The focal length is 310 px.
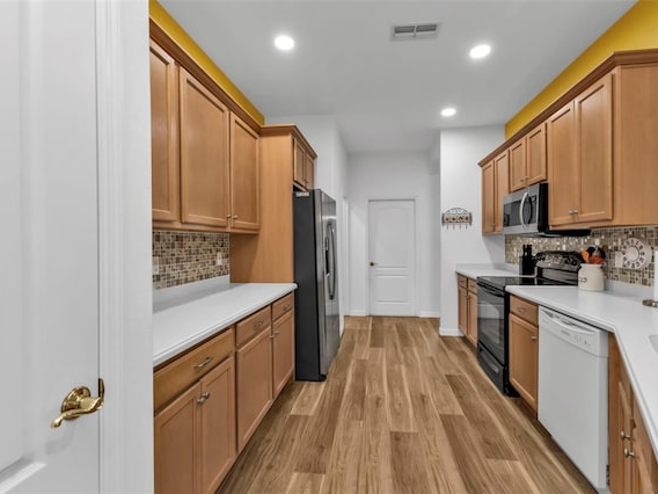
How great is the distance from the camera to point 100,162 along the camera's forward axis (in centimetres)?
70

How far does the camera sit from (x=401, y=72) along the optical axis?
9.55 feet

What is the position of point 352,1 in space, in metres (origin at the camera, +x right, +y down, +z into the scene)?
(0.16, -1.62, 2.08)

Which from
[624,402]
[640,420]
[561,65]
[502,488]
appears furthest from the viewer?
[561,65]

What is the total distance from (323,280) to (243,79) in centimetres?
208

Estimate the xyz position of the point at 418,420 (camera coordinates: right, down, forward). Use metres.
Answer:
(0.64, 1.24, 2.23)

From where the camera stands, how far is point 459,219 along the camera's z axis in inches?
169

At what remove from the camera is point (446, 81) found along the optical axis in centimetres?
306

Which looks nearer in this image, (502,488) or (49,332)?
(49,332)

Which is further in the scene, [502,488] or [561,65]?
[561,65]

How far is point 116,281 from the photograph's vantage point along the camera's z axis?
28.4 inches

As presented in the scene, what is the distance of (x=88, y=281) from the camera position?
0.67 metres

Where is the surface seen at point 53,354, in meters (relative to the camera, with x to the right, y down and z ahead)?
(-0.51, 0.20, 0.60)

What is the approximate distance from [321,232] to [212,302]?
3.97 feet

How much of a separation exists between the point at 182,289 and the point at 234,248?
0.82 meters

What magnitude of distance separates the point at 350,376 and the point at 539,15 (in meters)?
3.24

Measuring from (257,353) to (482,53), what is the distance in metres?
2.94

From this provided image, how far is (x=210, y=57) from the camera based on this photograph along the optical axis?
2.70 metres

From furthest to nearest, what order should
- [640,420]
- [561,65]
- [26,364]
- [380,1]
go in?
[561,65]
[380,1]
[640,420]
[26,364]

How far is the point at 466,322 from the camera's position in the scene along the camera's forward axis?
382 cm

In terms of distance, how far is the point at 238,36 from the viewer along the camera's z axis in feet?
7.93

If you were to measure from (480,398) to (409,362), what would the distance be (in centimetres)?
89

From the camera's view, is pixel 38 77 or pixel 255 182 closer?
pixel 38 77
